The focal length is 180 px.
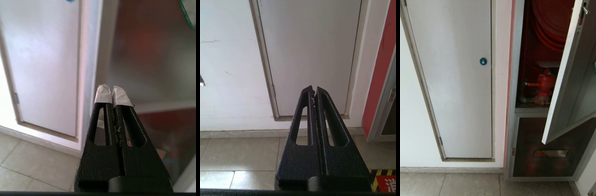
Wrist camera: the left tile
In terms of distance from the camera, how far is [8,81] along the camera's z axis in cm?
129.1

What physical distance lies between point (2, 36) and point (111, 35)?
3.243 feet

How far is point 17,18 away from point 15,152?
1089 mm

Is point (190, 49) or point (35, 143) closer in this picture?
point (190, 49)

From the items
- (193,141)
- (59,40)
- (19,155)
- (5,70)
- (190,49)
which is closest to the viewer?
(190,49)

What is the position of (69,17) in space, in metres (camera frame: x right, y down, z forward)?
(-0.152, -0.427, 0.926)

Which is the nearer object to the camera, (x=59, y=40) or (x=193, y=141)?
(x=193, y=141)

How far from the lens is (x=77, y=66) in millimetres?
1078

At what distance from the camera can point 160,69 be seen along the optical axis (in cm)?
49.9

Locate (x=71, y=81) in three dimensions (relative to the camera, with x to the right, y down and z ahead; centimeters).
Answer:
(-17.3, -10.9, 115.4)

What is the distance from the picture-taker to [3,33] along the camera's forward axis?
1093 mm

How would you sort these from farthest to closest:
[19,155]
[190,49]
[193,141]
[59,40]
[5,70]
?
1. [19,155]
2. [5,70]
3. [59,40]
4. [193,141]
5. [190,49]

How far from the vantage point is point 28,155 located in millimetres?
1510

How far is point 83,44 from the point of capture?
948 mm

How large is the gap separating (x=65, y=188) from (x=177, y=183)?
0.781 metres

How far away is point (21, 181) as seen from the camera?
4.339ft

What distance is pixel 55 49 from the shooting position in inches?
41.49

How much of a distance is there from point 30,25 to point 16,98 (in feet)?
2.086

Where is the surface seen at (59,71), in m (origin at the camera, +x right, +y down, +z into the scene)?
(-0.249, -0.172, 1.135)

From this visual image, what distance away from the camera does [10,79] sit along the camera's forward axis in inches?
51.07

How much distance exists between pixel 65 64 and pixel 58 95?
25.9 cm

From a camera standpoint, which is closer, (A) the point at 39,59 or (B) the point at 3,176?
(A) the point at 39,59

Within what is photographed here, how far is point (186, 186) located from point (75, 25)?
3.813 ft
